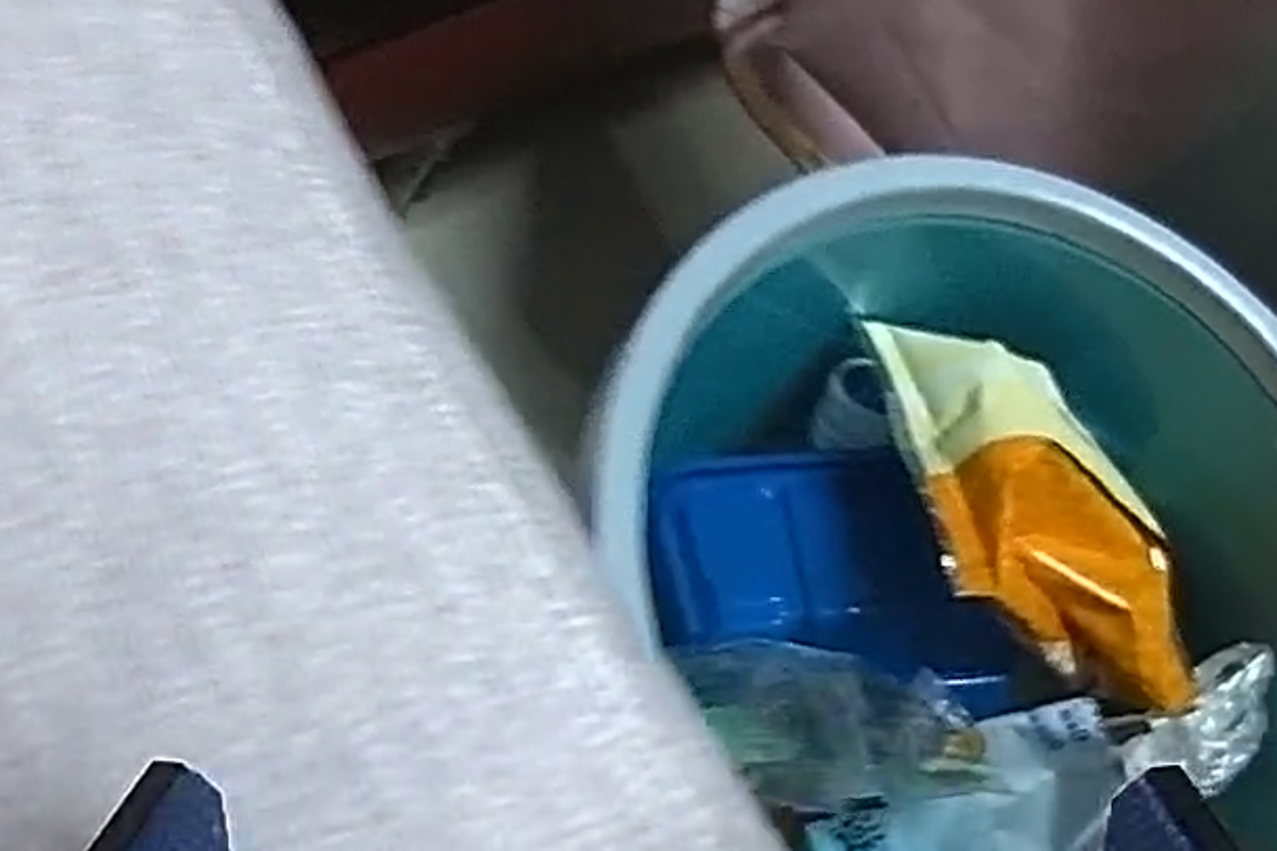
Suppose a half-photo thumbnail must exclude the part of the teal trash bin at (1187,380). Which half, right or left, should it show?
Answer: left
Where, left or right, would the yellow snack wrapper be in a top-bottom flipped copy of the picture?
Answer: right
